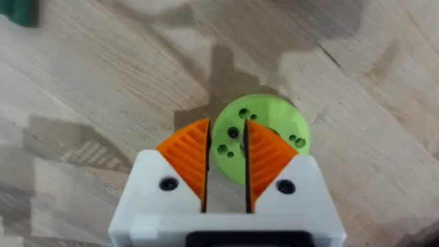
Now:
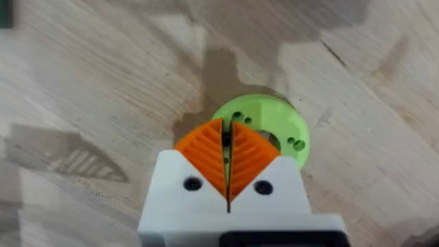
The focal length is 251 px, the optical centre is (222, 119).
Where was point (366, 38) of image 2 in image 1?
[360, 41]
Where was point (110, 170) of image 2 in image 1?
[119, 161]
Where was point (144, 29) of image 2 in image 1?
[155, 30]
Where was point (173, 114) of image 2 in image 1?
[179, 110]
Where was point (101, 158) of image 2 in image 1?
[110, 150]
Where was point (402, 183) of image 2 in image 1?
[397, 181]
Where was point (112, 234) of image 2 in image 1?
hidden
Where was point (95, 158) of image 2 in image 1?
[105, 149]
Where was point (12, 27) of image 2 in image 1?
[36, 26]
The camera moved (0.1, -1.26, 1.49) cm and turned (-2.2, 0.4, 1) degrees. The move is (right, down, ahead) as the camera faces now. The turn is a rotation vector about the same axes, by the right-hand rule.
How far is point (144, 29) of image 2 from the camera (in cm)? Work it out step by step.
In image 1: (155, 30)
Lens distortion: small
With the camera's turn undone = (155, 30) rotated by (2.2, -0.4, -1) degrees = (150, 20)
Shift in y = 20 - 29 = -9 px, too small to triangulate
Estimated depth: about 18.9 cm
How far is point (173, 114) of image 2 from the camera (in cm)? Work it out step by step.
In image 1: (179, 110)
Lens distortion: small
With the camera's turn undone = (179, 110) rotated by (2.2, -0.4, -1) degrees = (177, 101)
Shift in y = 101 - 114 = -13 px
Pixels from centre = 101 - 119 = -18 px
Depth = (focal length * move down - pixels from centre * move ahead) / shift = (251 * (-1.26) - (-18) * 1.49) / (-13) = (-316.26 - (-26.82)) / (-13) = -289.44 / (-13) = 22.3 cm
